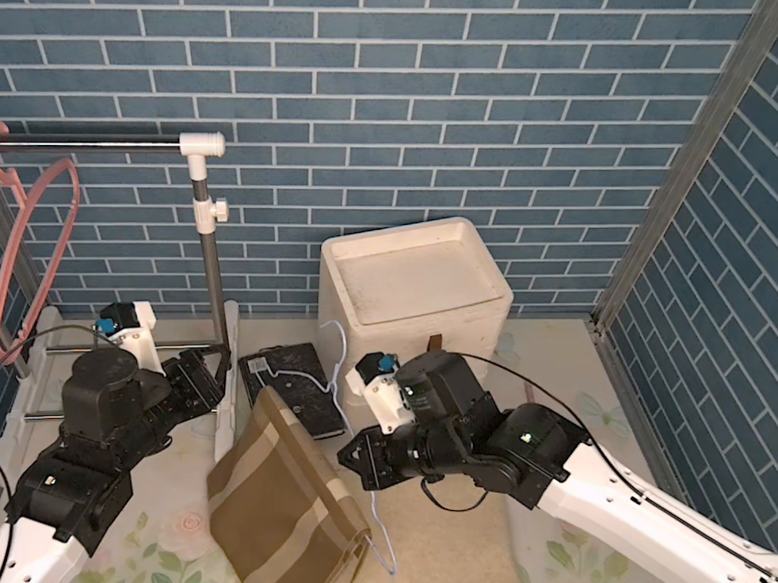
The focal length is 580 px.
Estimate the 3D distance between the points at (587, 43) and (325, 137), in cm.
40.7
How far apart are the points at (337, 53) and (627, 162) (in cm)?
53.7
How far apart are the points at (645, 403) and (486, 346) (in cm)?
41.3
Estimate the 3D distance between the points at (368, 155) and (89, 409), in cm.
69.1
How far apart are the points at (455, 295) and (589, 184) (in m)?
0.352
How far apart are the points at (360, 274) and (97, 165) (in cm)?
48.8
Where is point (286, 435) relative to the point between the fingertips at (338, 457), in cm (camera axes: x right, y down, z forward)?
-6.9, -1.4, 11.4
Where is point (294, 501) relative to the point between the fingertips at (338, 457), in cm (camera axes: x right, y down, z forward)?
-5.7, 7.9, 10.1
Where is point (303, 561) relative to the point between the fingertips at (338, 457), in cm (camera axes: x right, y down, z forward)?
-4.5, 15.9, 8.8
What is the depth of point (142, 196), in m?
1.048
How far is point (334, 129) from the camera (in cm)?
95.0
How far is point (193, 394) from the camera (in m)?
0.614
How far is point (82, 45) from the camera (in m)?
0.851
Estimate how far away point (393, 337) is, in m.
0.893
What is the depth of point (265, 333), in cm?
117.0
